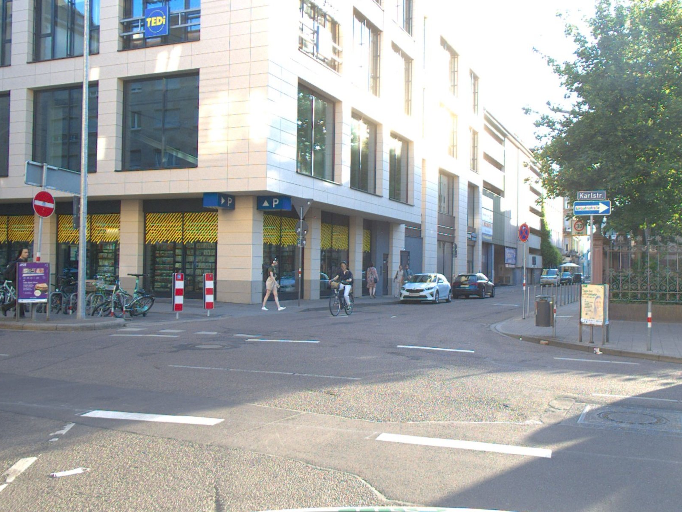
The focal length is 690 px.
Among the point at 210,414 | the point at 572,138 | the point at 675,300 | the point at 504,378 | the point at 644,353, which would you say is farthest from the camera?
the point at 572,138

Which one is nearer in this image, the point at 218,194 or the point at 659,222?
the point at 659,222

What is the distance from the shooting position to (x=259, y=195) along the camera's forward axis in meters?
23.7

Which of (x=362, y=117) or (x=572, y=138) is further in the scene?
(x=362, y=117)

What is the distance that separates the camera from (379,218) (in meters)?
33.2

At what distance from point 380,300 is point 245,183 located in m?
14.2

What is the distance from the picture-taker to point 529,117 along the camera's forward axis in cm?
2214

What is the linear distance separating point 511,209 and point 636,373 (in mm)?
62317

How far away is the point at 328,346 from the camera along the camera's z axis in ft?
45.7

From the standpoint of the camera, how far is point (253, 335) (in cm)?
1643

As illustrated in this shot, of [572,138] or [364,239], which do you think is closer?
[572,138]

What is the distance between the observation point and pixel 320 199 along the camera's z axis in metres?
27.2

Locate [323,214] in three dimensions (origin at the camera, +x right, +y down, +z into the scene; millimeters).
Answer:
(-805, -1773, 31088)

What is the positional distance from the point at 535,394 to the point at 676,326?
1338 cm

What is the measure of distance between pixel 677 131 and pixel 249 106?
13662mm

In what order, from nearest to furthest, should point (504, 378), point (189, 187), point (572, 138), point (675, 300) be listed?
point (504, 378) < point (675, 300) < point (572, 138) < point (189, 187)

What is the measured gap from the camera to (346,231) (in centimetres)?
3409

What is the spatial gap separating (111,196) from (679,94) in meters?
20.1

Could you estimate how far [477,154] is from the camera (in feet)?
190

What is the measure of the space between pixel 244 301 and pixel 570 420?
19.2 meters

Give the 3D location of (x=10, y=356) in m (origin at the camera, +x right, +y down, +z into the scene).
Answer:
(-6.10, 1.75, 12.83)

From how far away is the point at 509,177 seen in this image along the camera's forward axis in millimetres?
71211

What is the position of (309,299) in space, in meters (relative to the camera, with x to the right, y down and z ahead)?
(-1.37, 1.78, 29.77)
